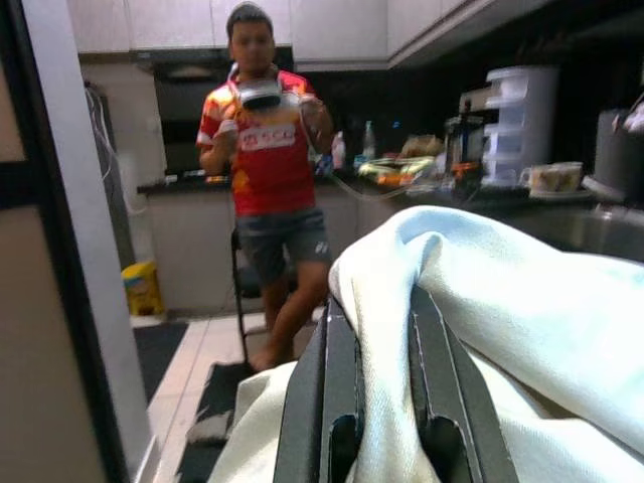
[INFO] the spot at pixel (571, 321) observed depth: 0.092 m
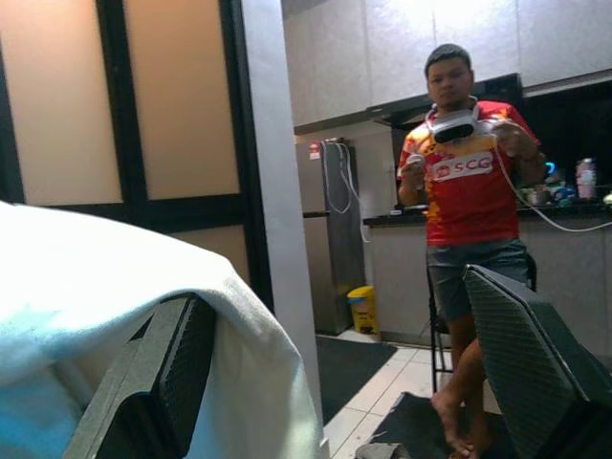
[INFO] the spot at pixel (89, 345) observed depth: 0.082 m
